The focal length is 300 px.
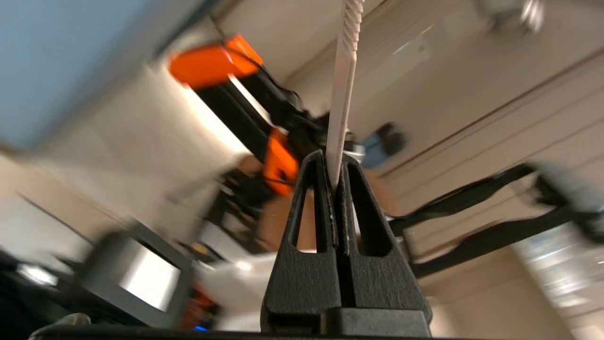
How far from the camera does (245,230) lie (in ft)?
2.34

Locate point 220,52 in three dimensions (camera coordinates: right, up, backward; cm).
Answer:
(-15.2, 21.4, -54.4)

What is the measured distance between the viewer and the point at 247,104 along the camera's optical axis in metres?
0.62

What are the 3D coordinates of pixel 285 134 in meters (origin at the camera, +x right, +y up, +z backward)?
(-0.043, 0.083, -0.682)

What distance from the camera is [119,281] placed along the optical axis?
0.38 meters

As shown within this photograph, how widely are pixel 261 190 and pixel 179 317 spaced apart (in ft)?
1.16

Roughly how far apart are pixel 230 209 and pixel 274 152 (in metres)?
0.18

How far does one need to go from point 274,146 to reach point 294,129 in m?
0.06

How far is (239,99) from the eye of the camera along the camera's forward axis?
0.62m

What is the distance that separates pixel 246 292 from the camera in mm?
521

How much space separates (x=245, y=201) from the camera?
74.1cm

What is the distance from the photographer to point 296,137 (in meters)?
0.68

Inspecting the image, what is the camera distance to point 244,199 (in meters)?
0.74

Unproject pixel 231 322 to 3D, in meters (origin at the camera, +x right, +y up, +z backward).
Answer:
(-0.124, -0.255, -0.512)

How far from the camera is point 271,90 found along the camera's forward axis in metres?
0.62
